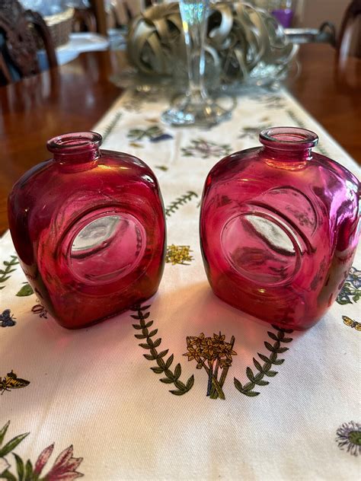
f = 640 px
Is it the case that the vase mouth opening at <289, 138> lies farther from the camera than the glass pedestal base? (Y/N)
N.
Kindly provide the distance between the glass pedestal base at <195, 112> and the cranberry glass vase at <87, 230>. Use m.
0.420
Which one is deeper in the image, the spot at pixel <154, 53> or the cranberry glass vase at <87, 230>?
spot at pixel <154, 53>
